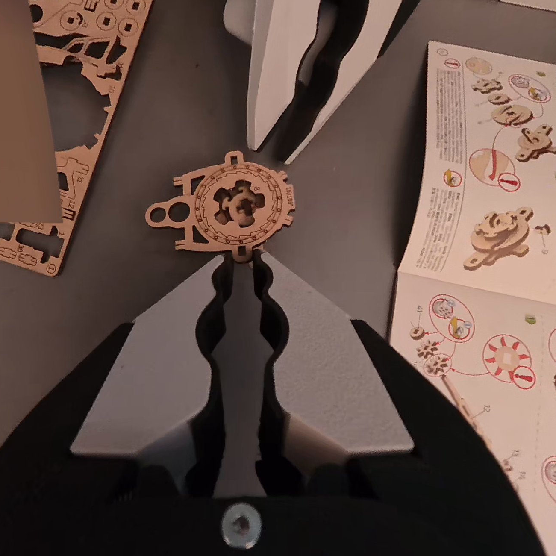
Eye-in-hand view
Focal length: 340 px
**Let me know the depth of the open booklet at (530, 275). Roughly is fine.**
Somewhere near 0.18 meters.

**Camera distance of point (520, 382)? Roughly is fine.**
0.17 meters.

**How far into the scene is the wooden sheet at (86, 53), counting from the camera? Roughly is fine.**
About 0.17 meters from the camera.

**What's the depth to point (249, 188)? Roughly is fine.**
I'd estimate 0.16 meters.

